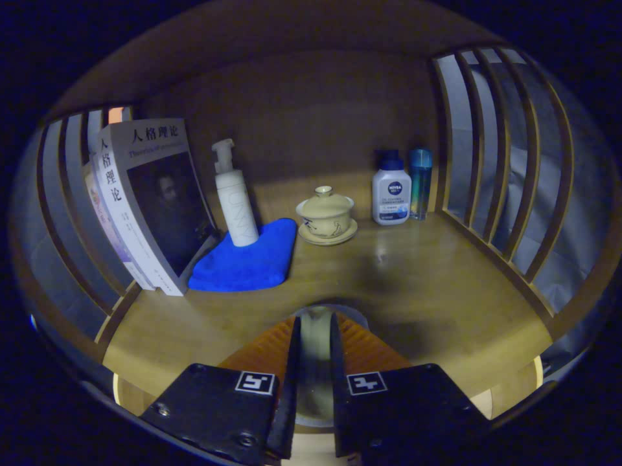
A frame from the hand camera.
lidded teacup visible = yes
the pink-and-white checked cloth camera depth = not in frame
distance camera to the blue cloth = 9 in
more distant: the pump bottle or pixel x=328, y=281 = the pump bottle
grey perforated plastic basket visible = no
